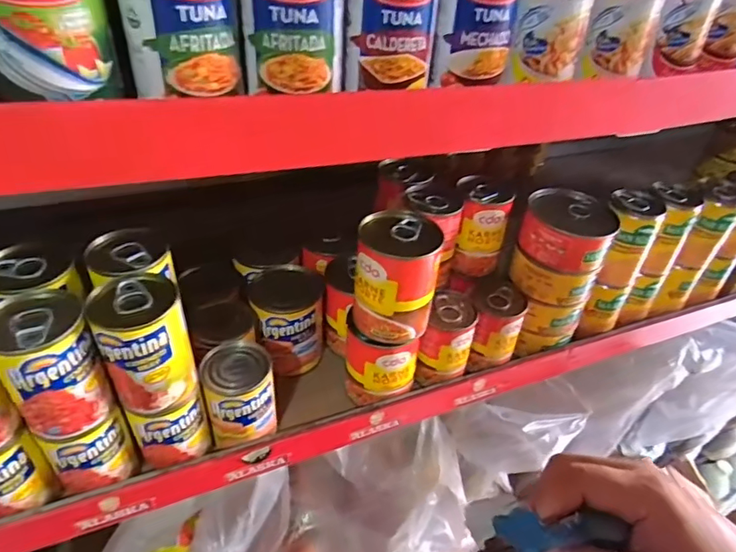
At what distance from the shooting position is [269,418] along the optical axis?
0.42 m

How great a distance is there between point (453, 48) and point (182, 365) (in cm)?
27.1

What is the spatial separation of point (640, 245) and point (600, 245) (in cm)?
6.9

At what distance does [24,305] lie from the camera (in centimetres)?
32.0

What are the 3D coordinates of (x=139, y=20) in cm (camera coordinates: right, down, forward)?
(-10.3, -11.6, 23.9)

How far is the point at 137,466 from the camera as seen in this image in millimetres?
416

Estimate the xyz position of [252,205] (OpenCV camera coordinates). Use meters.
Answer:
(-0.186, -0.114, 0.841)

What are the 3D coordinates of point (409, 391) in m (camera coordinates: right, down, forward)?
(0.040, 0.109, 0.480)

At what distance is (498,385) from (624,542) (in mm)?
226

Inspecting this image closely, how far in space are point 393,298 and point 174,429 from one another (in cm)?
18.7

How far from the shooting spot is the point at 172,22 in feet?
0.78

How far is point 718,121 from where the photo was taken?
0.56m

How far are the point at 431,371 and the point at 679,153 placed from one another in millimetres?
471

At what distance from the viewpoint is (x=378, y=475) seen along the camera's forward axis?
0.78 metres

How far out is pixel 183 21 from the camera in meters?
0.24

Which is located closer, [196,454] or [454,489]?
[196,454]

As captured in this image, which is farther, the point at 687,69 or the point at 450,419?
the point at 450,419

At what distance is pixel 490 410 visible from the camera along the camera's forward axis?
779 millimetres

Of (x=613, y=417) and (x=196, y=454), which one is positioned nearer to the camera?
(x=196, y=454)

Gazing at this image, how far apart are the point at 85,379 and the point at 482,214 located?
327 millimetres

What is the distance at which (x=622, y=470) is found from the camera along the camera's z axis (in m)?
0.29

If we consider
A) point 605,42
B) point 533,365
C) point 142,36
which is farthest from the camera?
point 533,365

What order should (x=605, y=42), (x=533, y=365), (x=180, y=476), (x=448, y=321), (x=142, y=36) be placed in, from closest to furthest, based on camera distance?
(x=142, y=36) < (x=605, y=42) < (x=180, y=476) < (x=448, y=321) < (x=533, y=365)
